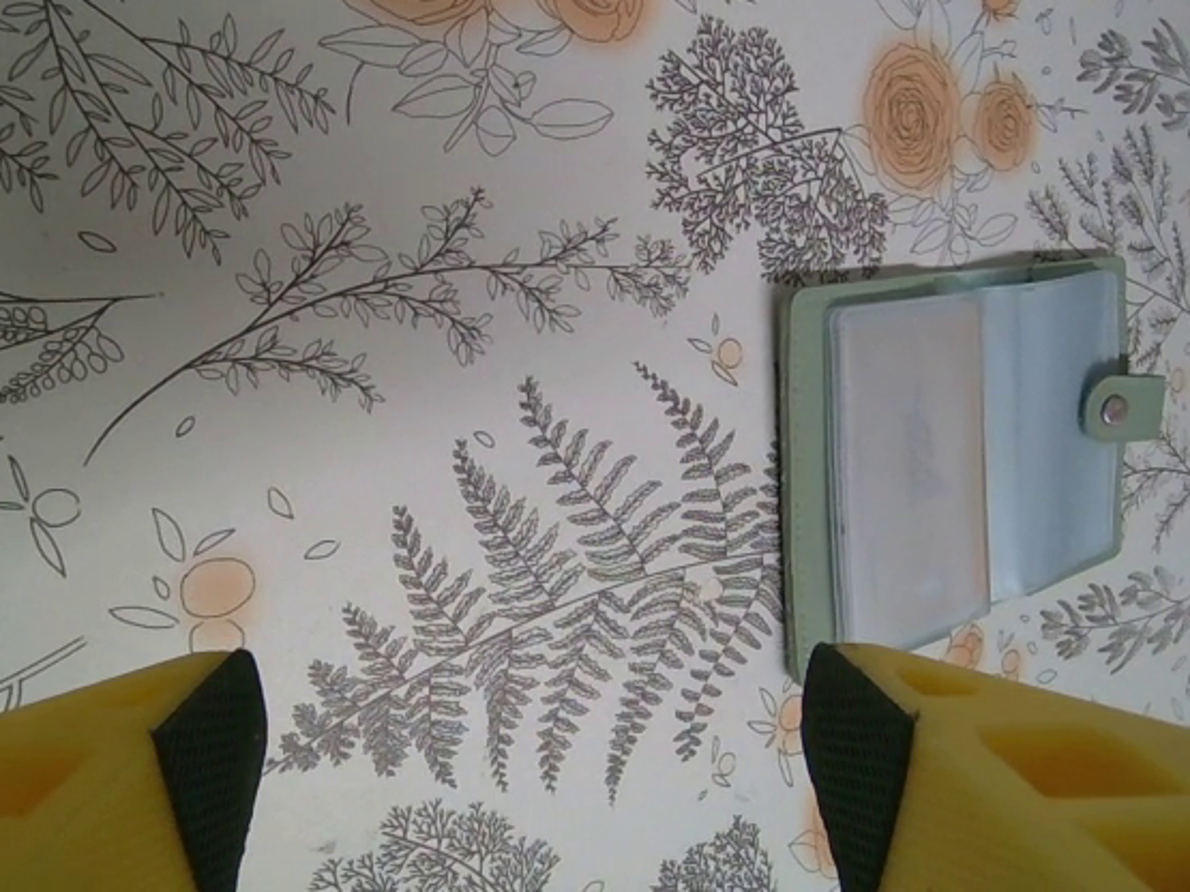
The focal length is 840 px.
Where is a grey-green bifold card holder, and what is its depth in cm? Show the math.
Location: (965, 408)
Edge pixels: (953, 272), (984, 612)
Span in pixels = √((984 - 953)² + (612 - 272)²) = 341 px
True span ≈ 9.8 cm
Distance from the camera = focal length × true span / span in pixels = 840 × 9.8 / 341 = 24.1 cm
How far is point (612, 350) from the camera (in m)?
0.187
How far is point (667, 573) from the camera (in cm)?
19.9
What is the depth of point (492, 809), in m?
0.180
